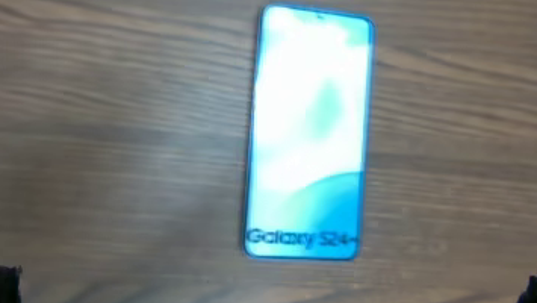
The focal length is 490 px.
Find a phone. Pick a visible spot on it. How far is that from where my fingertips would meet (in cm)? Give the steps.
Where the fingertips would meet: pixel (253, 295), depth: about 9.5 cm
Phone: pixel (315, 43), depth: about 31.4 cm
Ahead = object depth - fingertip depth = 31.4 - 9.5 = 21.9 cm
Right of the fingertips: about 3.7 cm
Down from the fingertips: about -8.3 cm
Distance = sqrt(ahead^2 + right^2 + down^2) = sqrt(21.9^2 + 3.7^2 + (-8.3)^2) = 23.7 cm
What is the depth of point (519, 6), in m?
0.358
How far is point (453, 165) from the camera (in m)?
0.341
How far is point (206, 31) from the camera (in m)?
0.306
